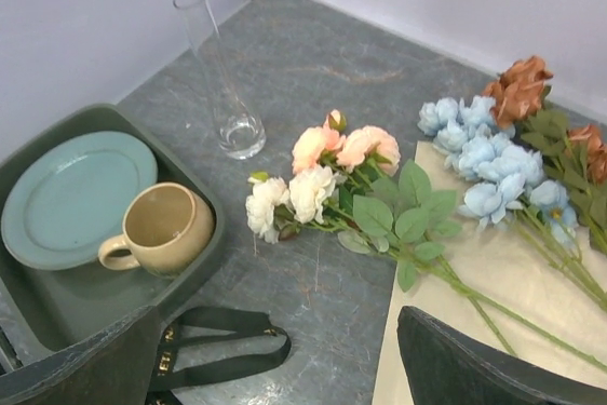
Are the jaws located left of the orange-tan paper at column 493, row 261 in this frame? Write 1 for yes and 0 for no. -> 1
So in this frame, is the gripper off to the right or the left of the light blue bloom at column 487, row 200? -> left
On screen, relative to the orange-tan paper at column 493, row 261, is the light blue bloom up or down? -> up
